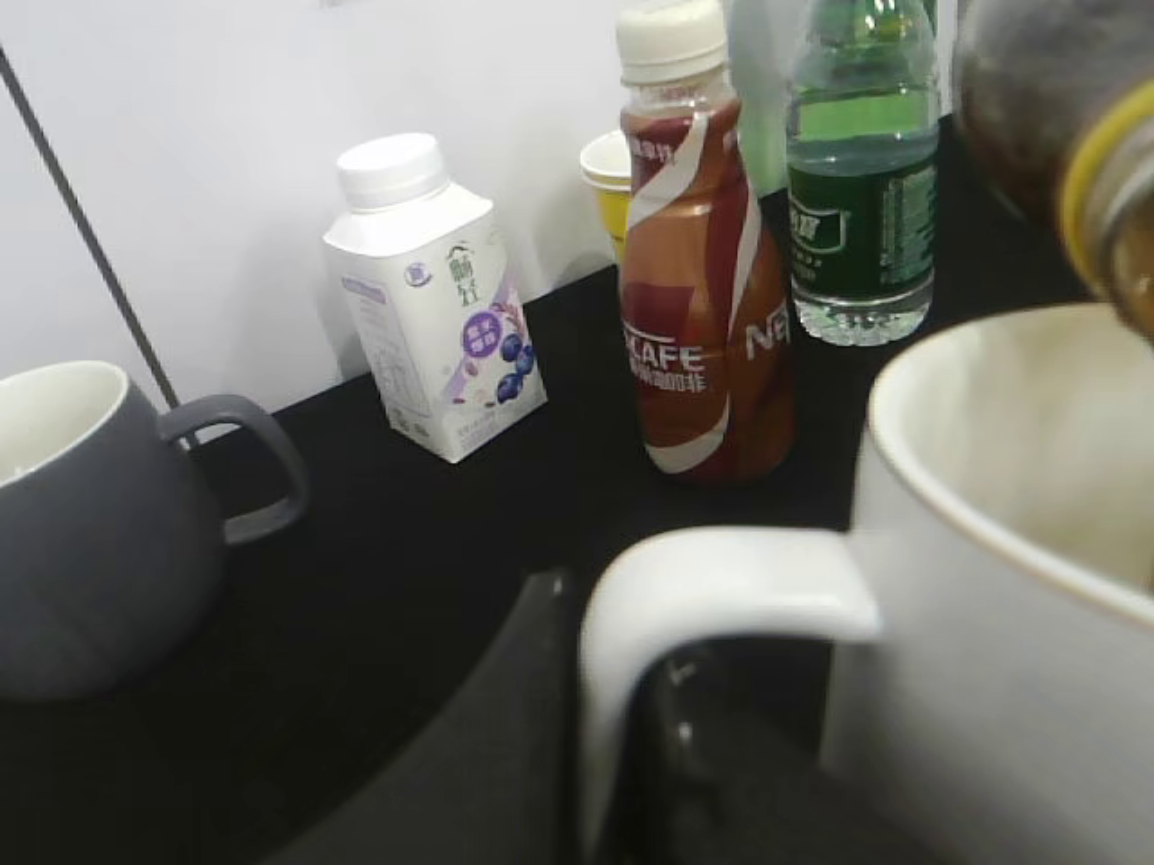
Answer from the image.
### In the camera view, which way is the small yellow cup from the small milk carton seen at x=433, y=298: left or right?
Right.

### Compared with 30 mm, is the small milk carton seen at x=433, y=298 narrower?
No.

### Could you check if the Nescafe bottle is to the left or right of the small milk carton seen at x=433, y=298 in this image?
Right.

